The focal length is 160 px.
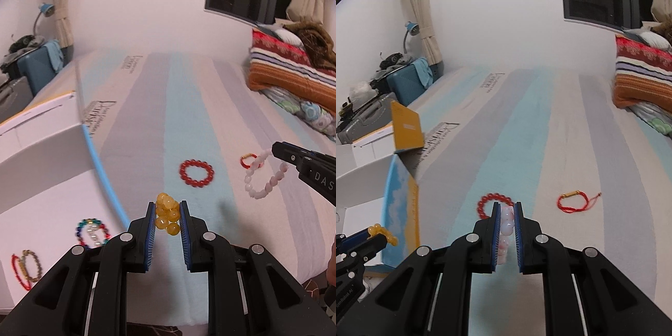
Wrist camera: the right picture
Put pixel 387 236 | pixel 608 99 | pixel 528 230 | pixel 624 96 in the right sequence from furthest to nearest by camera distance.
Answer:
pixel 608 99
pixel 624 96
pixel 387 236
pixel 528 230

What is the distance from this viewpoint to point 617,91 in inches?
22.46

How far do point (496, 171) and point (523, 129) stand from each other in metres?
0.199

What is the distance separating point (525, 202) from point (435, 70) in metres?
1.300

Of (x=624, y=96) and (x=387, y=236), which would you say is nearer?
(x=387, y=236)

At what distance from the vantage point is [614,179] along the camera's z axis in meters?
0.332

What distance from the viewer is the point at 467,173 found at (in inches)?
15.35

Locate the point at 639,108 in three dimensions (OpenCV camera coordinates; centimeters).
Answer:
(66.2, -29.3, 52.5)

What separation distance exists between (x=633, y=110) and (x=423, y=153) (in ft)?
3.128

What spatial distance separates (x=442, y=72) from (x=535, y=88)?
2.927ft

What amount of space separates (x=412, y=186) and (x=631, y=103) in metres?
0.931

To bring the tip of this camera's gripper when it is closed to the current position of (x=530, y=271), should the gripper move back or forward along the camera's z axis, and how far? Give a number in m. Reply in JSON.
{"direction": "back", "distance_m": 0.064}

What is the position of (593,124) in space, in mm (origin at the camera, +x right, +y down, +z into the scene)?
(338, -166, 517)

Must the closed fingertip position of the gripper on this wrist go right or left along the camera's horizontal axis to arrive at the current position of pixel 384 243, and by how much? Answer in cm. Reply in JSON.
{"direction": "left", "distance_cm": 13.5}

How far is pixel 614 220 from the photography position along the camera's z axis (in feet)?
0.850

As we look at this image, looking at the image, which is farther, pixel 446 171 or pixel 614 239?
pixel 446 171

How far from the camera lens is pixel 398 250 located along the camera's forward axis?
0.190 meters

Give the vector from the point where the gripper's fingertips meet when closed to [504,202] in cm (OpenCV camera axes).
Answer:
(-0.4, 3.5, 19.6)

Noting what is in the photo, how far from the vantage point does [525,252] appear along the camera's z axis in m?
0.072

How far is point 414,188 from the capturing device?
0.345 metres

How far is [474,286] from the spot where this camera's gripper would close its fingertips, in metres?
0.193

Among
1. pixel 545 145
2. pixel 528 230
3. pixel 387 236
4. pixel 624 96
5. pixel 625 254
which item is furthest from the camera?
pixel 624 96

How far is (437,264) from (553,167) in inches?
14.07

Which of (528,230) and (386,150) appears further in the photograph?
(386,150)

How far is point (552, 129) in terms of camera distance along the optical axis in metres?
0.498

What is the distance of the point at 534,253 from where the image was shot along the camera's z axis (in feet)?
0.234

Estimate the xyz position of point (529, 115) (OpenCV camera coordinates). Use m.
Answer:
(0.094, -0.198, 0.571)
